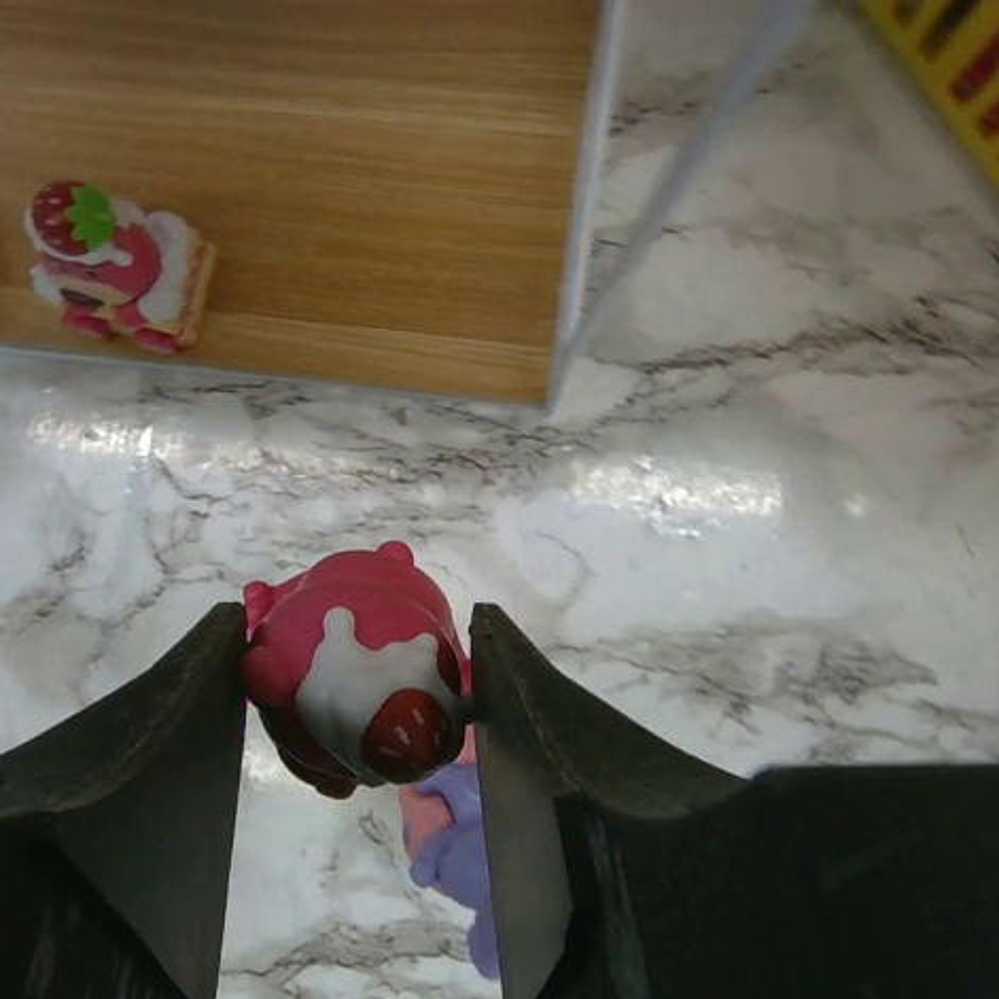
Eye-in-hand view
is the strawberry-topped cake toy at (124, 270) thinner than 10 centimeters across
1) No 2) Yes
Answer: 2
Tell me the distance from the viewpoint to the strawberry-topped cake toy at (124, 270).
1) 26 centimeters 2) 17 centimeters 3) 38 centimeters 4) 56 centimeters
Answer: 1
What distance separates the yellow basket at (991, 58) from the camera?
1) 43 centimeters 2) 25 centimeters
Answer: 2
